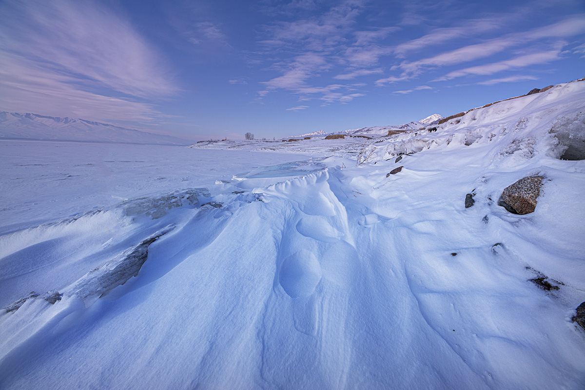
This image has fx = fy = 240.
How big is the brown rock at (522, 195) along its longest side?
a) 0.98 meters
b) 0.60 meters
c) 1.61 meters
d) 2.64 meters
b)
